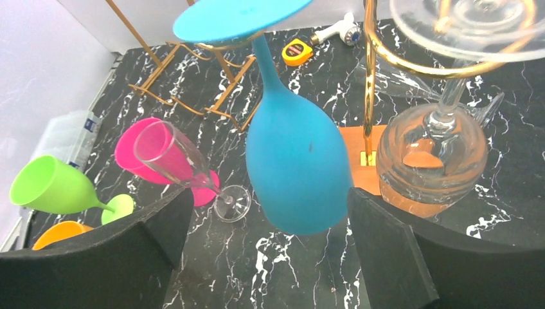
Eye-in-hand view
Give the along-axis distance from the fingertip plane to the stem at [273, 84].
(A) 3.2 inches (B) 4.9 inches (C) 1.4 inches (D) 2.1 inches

(D) 2.1 inches

